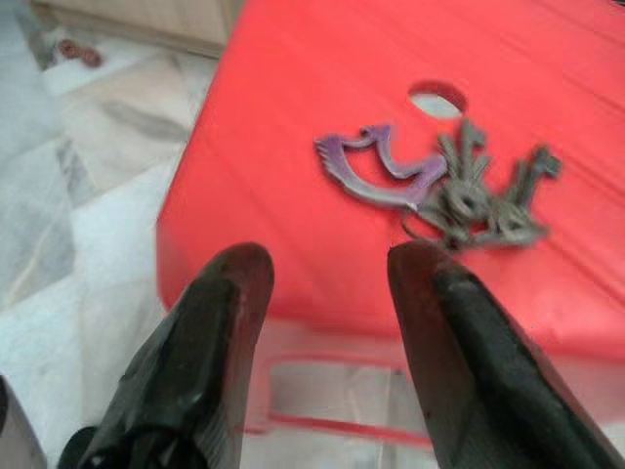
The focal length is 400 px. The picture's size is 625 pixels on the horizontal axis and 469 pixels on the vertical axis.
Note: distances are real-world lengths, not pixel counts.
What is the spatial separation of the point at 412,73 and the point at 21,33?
118.7 centimetres

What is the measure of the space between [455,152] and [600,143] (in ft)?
0.237

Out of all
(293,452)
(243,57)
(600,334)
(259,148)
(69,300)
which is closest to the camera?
(600,334)

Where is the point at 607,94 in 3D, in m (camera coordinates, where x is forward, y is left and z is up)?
(0.208, -0.160, 0.072)

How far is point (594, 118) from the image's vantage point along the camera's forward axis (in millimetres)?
199

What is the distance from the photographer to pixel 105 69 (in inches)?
36.39

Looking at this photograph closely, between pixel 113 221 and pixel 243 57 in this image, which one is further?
pixel 113 221

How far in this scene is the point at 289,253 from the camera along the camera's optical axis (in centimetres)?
16.3

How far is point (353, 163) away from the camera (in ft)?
0.612

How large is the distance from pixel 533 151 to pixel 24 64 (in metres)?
1.150

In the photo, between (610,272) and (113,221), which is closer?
(610,272)

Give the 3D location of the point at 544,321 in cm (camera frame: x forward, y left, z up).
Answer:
(15.0, -9.1, -3.6)

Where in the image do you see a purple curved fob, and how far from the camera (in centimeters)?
(376, 165), 18.7 centimeters

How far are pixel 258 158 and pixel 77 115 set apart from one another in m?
0.850

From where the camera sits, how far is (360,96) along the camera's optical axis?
21.1cm

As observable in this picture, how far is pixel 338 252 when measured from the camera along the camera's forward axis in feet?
0.534

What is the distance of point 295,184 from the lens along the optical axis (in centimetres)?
18.1

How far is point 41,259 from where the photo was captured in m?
0.687
